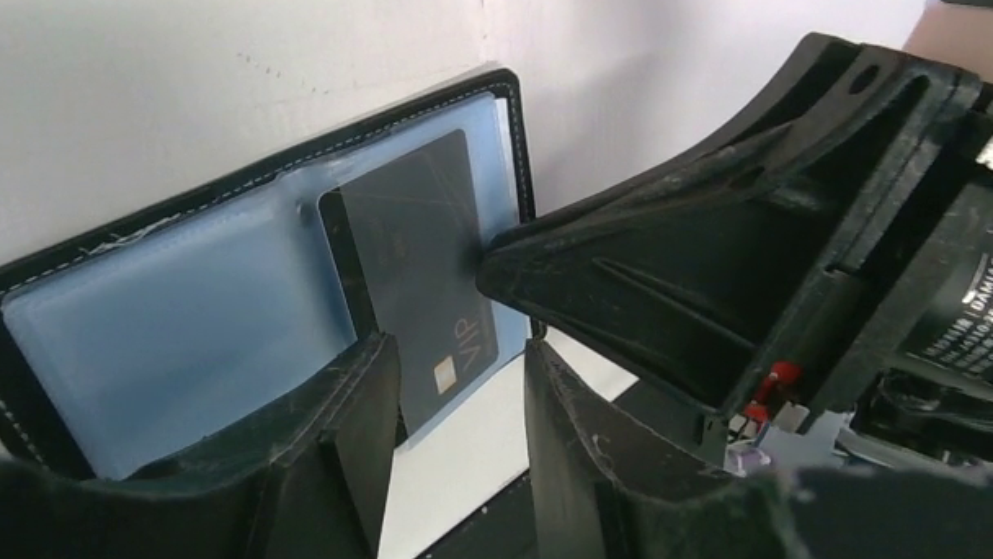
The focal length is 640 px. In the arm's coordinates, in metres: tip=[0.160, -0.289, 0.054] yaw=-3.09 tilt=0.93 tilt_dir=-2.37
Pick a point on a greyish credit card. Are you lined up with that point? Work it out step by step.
Greyish credit card: at (402, 232)
Spot straight below the gripper: (360, 301)
Gap right in the image ≈ 0.015 m
Gap up in the image ≈ 0.016 m
Image right, in the arm's axes = (cos(yaw), sin(yaw)) = (cos(-3.09), sin(-3.09)) = (-0.999, -0.052)
Image up, in the arm's axes = (-sin(yaw), cos(yaw)) = (0.052, -0.999)
Move = gap right · image right + gap up · image up = 0.015 · (-0.999, -0.052) + 0.016 · (0.052, -0.999) = (-0.014, -0.017) m
Target = tip + move = (0.160, -0.289) + (-0.014, -0.017) = (0.146, -0.306) m
Length of the move = √((-0.014)² + (-0.017)²) = 0.022 m
Lined up (within 0.02 m)? 0.022 ≥ 0.02, so no
